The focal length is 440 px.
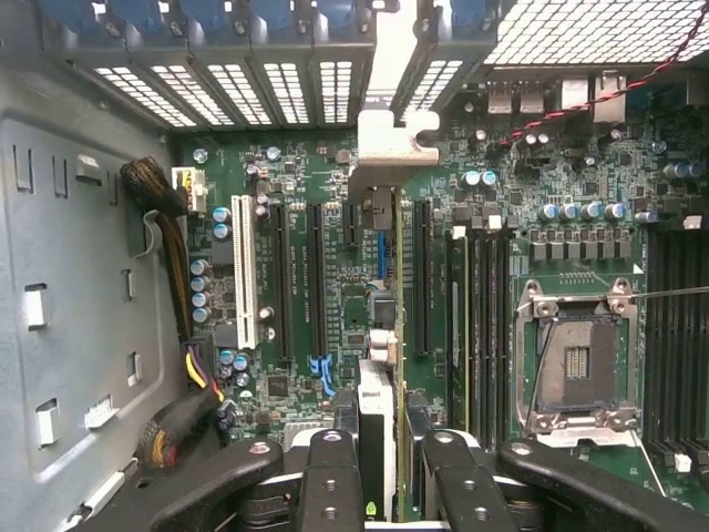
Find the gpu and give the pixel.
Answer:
[382, 334]

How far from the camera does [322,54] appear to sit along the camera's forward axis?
0.151 metres

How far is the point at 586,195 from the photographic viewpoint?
26.0 centimetres

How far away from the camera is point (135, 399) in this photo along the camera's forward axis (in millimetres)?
202

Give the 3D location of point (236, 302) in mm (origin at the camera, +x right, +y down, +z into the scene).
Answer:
(-65, 17, 243)

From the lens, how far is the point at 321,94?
19.2 centimetres

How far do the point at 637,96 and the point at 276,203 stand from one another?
0.721 feet

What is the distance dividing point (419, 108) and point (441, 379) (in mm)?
156

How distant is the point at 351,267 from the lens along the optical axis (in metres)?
0.258

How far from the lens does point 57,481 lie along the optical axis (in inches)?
5.64

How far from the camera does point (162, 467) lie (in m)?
0.193

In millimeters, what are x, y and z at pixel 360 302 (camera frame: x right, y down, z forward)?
(4, 18, 260)

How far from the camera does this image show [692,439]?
0.270 m

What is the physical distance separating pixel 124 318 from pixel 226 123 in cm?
11.4

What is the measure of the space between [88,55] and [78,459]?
0.460 feet

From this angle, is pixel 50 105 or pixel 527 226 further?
pixel 527 226

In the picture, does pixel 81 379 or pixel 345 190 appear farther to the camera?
pixel 345 190

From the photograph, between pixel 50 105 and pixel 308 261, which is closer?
pixel 50 105
